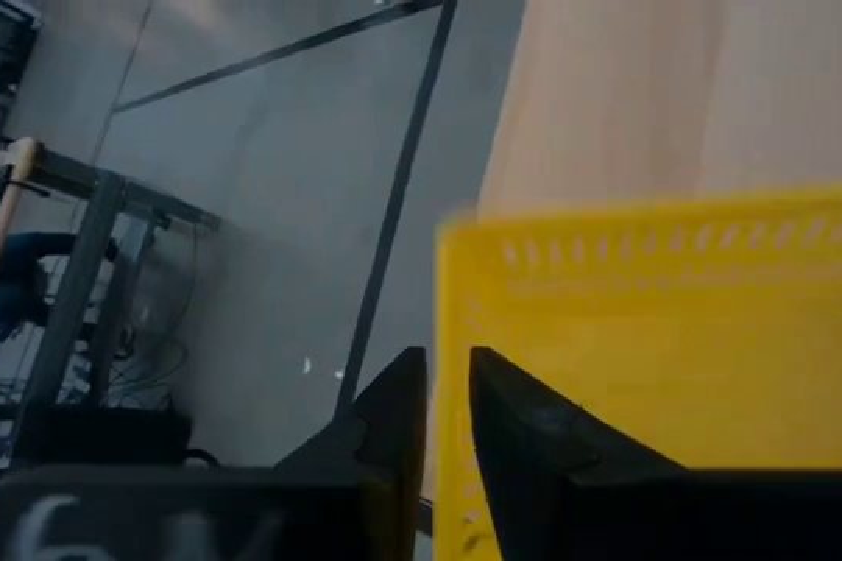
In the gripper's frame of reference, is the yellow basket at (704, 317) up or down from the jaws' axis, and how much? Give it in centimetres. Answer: Go 2.5cm down.
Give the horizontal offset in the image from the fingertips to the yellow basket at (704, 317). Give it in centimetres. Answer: Maybe 10.6cm right.
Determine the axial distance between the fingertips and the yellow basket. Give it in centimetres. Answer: 8.6cm from the fingertips.
